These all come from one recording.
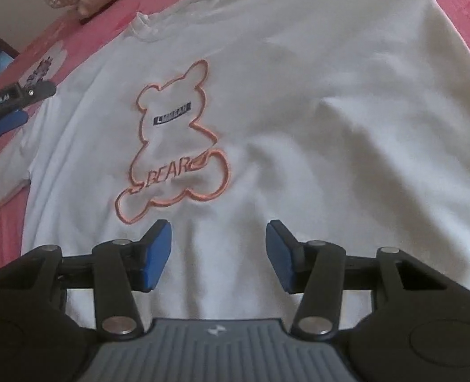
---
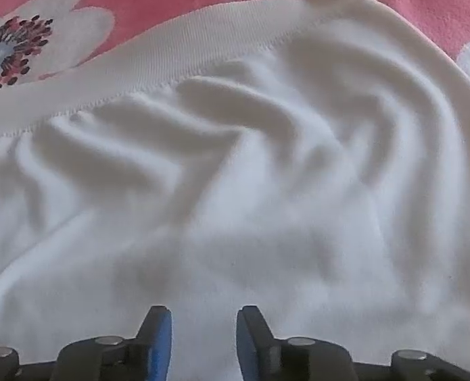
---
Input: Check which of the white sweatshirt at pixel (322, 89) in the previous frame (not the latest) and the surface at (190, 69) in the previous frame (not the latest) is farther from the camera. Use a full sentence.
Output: Of the white sweatshirt at pixel (322, 89) in the previous frame (not the latest) and the surface at (190, 69) in the previous frame (not the latest), the camera is farther from the surface at (190, 69) in the previous frame (not the latest).
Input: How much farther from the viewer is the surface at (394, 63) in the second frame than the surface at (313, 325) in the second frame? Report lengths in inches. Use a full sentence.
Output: With the surface at (313, 325) in the second frame set to zero depth, the surface at (394, 63) in the second frame sits at 3.0 in.
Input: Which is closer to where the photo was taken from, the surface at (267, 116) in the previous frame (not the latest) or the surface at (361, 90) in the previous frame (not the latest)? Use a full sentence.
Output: Between the surface at (267, 116) in the previous frame (not the latest) and the surface at (361, 90) in the previous frame (not the latest), the one that comes first in depth is the surface at (361, 90) in the previous frame (not the latest).
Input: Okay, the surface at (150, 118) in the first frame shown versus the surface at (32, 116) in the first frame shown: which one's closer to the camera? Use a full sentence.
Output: Of the surface at (150, 118) in the first frame shown and the surface at (32, 116) in the first frame shown, the one in front from the camera's view is the surface at (150, 118) in the first frame shown.
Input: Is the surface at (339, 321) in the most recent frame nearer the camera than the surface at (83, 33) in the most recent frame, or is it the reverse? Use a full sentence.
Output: Comparing the surface at (339, 321) in the most recent frame and the surface at (83, 33) in the most recent frame, the smaller distance from the camera belongs to the surface at (339, 321) in the most recent frame.
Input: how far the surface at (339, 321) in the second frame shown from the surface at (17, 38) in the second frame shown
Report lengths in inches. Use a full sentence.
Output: From the surface at (339, 321) in the second frame shown to the surface at (17, 38) in the second frame shown it is 17.1 in.
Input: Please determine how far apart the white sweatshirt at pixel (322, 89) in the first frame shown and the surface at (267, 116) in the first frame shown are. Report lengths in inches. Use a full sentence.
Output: Measured point to point, the white sweatshirt at pixel (322, 89) in the first frame shown and the surface at (267, 116) in the first frame shown are 2.1 in apart.
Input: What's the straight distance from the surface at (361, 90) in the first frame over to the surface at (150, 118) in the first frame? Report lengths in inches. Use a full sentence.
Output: The surface at (361, 90) in the first frame and the surface at (150, 118) in the first frame sit about 9.2 in from each other.
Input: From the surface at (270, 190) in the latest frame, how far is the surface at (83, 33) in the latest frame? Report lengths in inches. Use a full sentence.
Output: A straight line from the surface at (270, 190) in the latest frame to the surface at (83, 33) in the latest frame would be 11.4 in long.
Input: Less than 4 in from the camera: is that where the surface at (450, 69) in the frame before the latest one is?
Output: no
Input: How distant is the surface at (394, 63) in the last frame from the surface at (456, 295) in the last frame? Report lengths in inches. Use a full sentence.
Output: Going straight from the surface at (456, 295) in the last frame to the surface at (394, 63) in the last frame covers 5.3 in.
